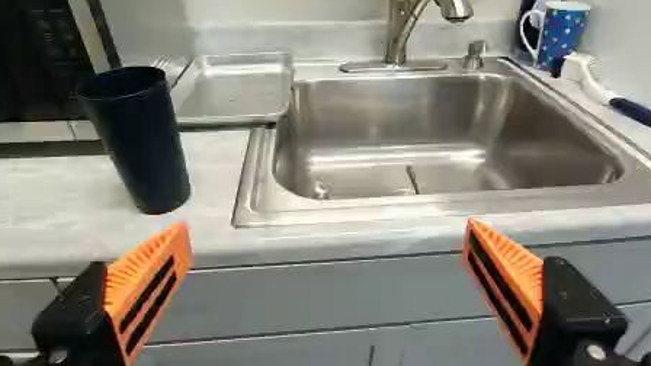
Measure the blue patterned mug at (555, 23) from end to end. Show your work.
Physical size ≈ 11.3 cm
Edges: (546, 7), (571, 52)
Size in the image = sqrt((571 - 546)^2 + (52 - 7)^2) = 51 px
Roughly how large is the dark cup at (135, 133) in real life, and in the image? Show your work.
Physical size ≈ 17.8 cm
Edges: (116, 70), (159, 212)
Size in the image = sqrt((159 - 116)^2 + (212 - 70)^2) = 148 px
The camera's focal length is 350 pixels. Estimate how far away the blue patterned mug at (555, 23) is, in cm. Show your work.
Depth = focal length * physical size / size in the image = 350 * 11.3 / 51 = 77.5 cm
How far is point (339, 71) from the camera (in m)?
0.825
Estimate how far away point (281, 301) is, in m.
0.466
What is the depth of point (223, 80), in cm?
78.2
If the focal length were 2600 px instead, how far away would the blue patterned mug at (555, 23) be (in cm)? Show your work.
Depth = focal length * physical size / size in the image = 2600 * 11.3 / 51 = 576.1 cm
